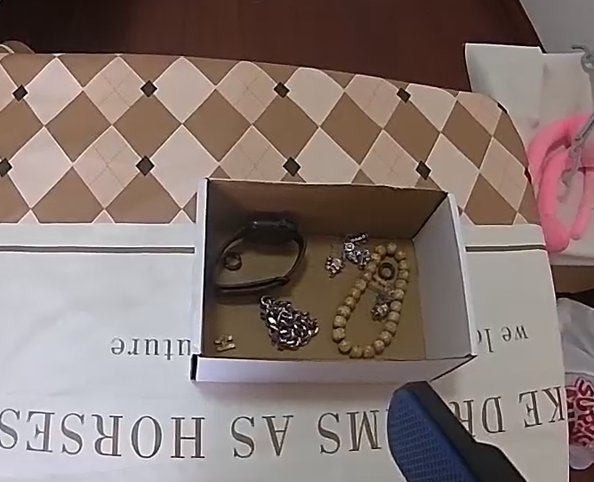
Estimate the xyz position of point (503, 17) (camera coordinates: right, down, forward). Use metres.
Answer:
(0.608, -0.599, 1.362)

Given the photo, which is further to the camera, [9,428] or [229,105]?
[229,105]

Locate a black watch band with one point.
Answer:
[260, 250]

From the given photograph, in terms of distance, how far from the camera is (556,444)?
39.0 cm

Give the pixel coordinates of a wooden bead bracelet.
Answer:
(371, 312)

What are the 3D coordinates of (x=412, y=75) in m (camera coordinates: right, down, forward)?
(0.273, -0.365, 1.180)

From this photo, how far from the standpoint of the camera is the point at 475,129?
0.515 m

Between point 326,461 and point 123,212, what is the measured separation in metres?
0.241

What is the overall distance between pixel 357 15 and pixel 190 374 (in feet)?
3.616

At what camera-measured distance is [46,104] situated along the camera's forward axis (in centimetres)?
43.9

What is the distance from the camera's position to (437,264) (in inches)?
15.56

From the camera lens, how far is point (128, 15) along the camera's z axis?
110.9cm

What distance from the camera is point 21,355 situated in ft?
1.123

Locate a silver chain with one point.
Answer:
(288, 321)

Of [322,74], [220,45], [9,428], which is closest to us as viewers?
[9,428]

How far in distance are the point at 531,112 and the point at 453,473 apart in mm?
934

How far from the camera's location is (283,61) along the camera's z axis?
1.120 m

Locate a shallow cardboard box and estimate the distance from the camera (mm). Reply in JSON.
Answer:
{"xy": [460, 281], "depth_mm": 358}

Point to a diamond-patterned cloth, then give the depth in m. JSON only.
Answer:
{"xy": [68, 139], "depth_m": 0.427}

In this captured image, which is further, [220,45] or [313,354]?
[220,45]

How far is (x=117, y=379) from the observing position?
1.151ft

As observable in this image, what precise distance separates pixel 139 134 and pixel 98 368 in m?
0.201
